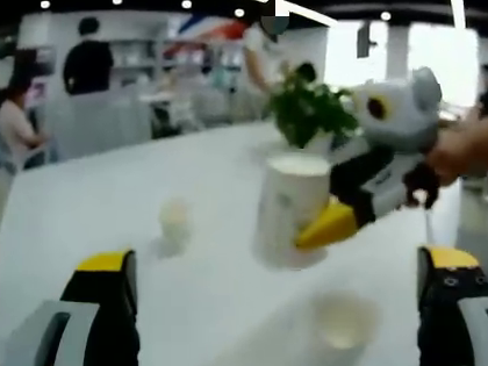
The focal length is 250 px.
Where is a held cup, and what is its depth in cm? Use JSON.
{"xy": [344, 320], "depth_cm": 19.6}
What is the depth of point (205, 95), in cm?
283.1
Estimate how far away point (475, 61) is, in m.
3.62
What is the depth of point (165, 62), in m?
4.78
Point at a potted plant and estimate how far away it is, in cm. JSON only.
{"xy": [309, 110], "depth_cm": 79.4}
